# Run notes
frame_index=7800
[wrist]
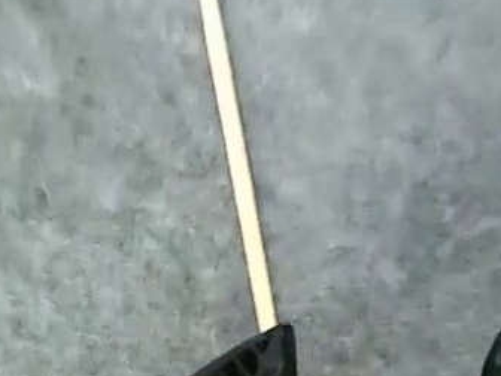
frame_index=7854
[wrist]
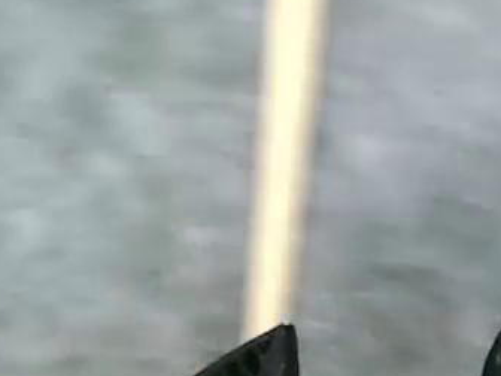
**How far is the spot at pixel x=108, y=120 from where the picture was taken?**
roughly 13.6 centimetres

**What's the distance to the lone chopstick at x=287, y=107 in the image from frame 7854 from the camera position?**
roughly 13.5 centimetres

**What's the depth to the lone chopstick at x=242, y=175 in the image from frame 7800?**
roughly 22.2 centimetres

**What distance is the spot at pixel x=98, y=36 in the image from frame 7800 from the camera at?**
roughly 21.9 centimetres

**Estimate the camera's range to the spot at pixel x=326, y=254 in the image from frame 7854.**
roughly 14.3 centimetres

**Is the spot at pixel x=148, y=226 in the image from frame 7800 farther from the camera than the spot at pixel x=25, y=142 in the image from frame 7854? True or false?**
true

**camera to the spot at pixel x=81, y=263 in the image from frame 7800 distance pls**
roughly 22.2 centimetres

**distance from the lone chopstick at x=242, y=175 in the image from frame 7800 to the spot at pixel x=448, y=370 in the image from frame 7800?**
roughly 9.9 centimetres

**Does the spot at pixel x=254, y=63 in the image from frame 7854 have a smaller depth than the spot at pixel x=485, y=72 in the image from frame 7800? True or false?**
true

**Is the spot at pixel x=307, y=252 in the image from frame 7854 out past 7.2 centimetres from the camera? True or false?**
true

